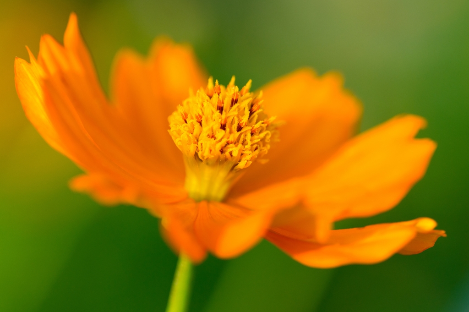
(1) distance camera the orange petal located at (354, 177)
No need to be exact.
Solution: 3 inches
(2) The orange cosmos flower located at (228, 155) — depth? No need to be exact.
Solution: 3 inches
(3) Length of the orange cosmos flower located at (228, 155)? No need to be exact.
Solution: 2 inches
